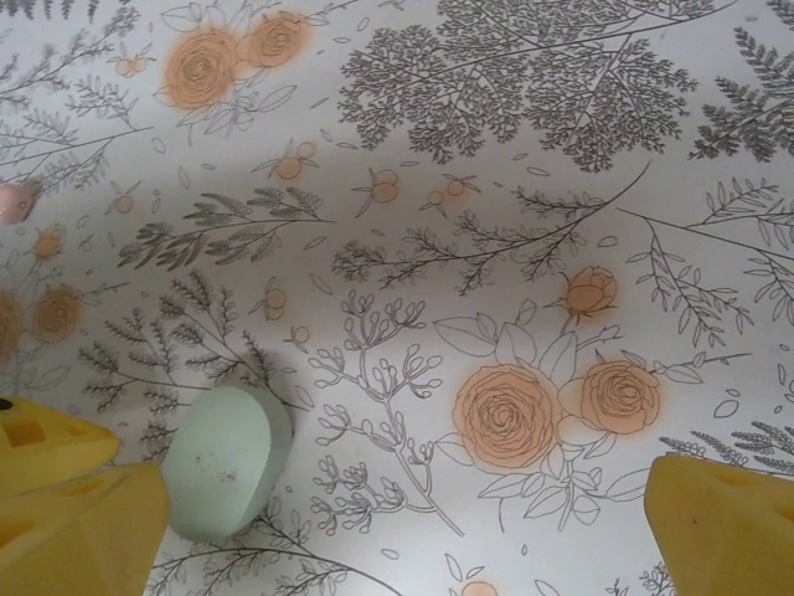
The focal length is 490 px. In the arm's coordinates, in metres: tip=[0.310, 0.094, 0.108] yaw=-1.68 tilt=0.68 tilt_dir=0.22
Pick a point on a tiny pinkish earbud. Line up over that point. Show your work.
Tiny pinkish earbud: at (15, 198)
Where the gripper would land: (467, 438)
Gap right in the picture ≈ -0.224 m
Gap up in the picture ≈ 0.117 m
Picture right, in the arm's axes = (cos(yaw), sin(yaw)) = (cos(-1.68), sin(-1.68)) = (-0.109, -0.994)
Picture up, in the arm's axes = (-sin(yaw), cos(yaw)) = (0.994, -0.109)
Move = gap right × picture right + gap up × picture up = -0.224 × (-0.109, -0.994) + 0.117 × (0.994, -0.109) = (0.141, 0.210) m
Goal = tip + move = (0.310, 0.094) + (0.141, 0.210) = (0.451, 0.304) m
Length of the move = √(0.141² + 0.210²) = 0.253 m
Lined up before moving (within 0.02 m)? 0.253 ≥ 0.02, so no
